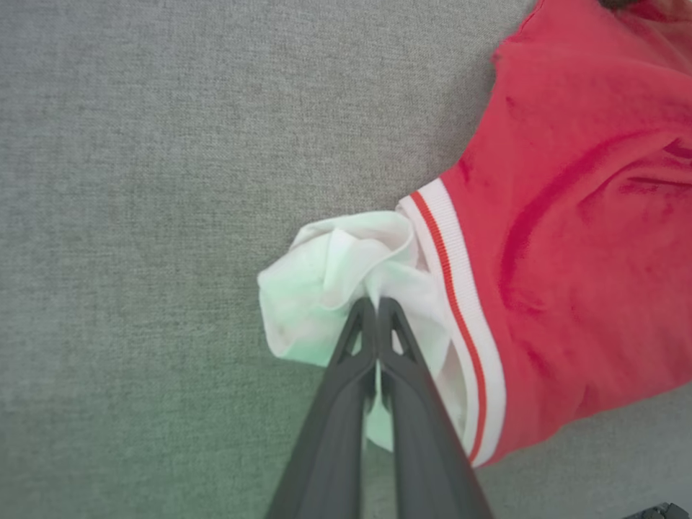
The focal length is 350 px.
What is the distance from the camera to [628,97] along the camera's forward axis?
0.154m

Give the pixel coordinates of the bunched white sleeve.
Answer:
[325,281]

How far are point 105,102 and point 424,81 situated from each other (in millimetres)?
123

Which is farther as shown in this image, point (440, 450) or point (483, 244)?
point (483, 244)

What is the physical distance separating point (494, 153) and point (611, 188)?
2.73 inches

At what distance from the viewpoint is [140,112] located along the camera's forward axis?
0.129m

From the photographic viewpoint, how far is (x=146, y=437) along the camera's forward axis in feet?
0.387

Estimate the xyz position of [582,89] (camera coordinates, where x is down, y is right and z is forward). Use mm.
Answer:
(-80, 111, 151)

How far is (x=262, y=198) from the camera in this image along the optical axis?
0.132 m

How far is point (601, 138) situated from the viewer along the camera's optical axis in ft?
0.510

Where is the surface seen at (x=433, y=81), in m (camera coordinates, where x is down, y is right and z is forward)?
(-0.080, 0.039, 0.152)

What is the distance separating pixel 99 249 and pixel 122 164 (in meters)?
0.030

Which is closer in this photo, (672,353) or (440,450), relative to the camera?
(440,450)

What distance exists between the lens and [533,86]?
15.1 centimetres

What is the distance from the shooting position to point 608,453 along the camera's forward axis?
0.157m

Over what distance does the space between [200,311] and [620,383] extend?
17.9 centimetres

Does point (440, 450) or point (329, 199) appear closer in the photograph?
point (440, 450)

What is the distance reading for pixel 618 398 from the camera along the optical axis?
0.148 m
